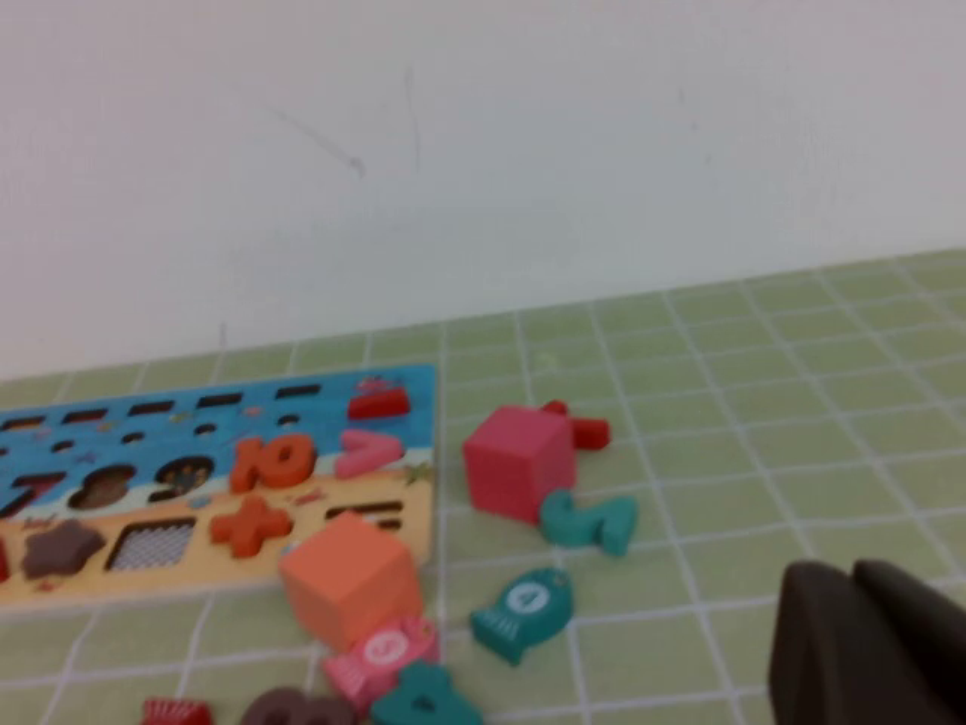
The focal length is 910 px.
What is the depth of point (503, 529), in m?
0.407
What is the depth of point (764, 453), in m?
0.434
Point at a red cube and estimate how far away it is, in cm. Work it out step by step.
Location: (518, 458)
Endpoints: (519, 407), (519, 520)
Span in pixels = 520 - 407 = 113 px
True span: about 5.1 cm
Depth = focal length * true span / span in pixels = 910 * 5.1 / 113 = 41.1 cm
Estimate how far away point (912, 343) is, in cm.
51.3
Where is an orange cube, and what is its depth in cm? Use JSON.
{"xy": [346, 582], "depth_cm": 32.8}
